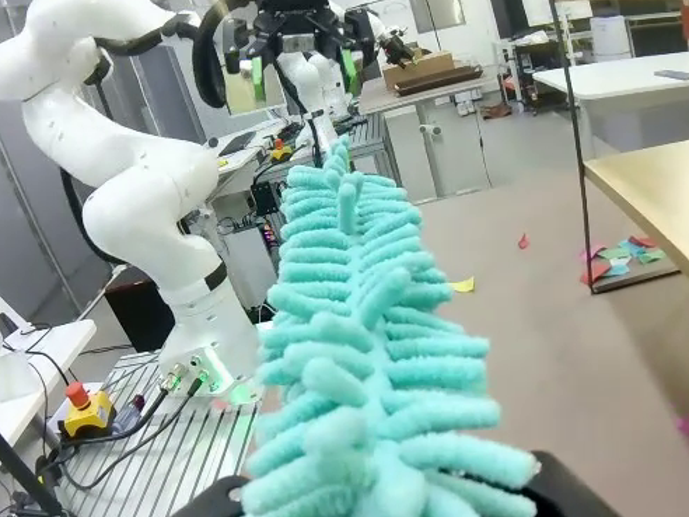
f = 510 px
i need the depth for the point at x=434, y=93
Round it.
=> 2.0 m
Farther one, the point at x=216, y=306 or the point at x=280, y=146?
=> the point at x=280, y=146
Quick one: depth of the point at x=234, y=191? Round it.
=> 2.4 m
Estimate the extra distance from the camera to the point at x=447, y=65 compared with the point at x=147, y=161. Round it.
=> 1.5 m
